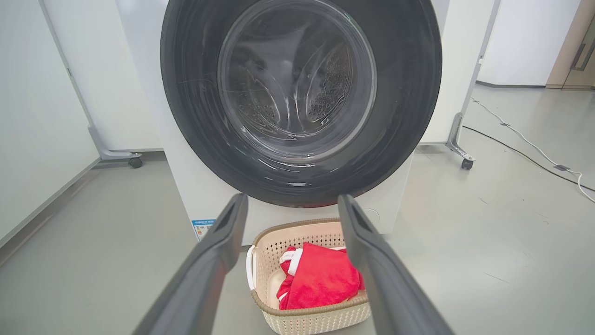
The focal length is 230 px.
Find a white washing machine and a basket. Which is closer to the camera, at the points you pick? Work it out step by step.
White washing machine: pixel (292, 83), depth ~ 47.7 cm
Basket: pixel (317, 320), depth ~ 37.8 cm
Depths: 37.8 < 47.7
Closer: basket
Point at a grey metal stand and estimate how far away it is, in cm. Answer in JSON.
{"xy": [108, 155], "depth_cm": 108.3}
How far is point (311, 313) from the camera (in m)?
0.36
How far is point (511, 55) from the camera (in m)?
2.59
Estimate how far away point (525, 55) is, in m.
2.57
